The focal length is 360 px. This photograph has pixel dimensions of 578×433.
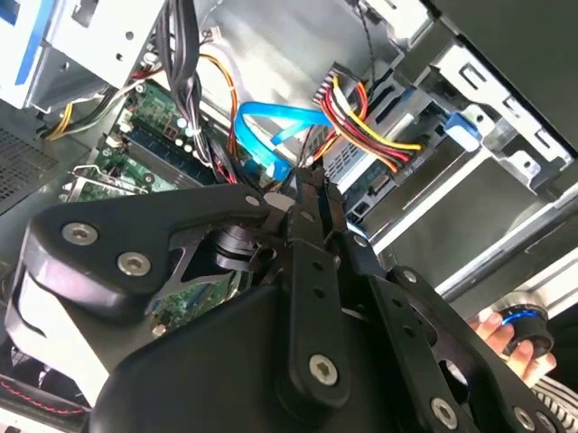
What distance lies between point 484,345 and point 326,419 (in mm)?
63

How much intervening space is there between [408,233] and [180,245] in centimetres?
24.1

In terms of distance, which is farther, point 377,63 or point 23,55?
point 377,63

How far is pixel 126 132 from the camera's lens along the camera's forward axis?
0.295 metres

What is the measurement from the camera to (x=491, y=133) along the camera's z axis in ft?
0.553

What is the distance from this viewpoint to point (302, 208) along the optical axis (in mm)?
126

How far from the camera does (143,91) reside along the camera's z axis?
11.74 inches

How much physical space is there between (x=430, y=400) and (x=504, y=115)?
0.130 m

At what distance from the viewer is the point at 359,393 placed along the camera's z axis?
0.070 metres

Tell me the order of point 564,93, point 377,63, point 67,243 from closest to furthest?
point 67,243, point 564,93, point 377,63

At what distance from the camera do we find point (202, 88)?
30.9 cm

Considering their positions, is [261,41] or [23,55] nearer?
[23,55]

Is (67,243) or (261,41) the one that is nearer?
(67,243)

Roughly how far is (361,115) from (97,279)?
0.195 m

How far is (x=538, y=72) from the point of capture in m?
0.136

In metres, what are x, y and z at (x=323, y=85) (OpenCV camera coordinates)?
(0.019, -0.066, 0.181)

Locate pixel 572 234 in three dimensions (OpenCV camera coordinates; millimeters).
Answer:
(138, 10, 172)

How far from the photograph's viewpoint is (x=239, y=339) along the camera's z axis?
0.069 metres

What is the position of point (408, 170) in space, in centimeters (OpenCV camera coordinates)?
(5.8, -2.1, 17.0)

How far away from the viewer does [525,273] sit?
18.5cm

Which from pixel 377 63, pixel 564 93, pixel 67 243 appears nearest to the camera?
pixel 67 243

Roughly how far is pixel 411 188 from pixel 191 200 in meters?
0.128

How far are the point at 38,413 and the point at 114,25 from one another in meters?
0.304
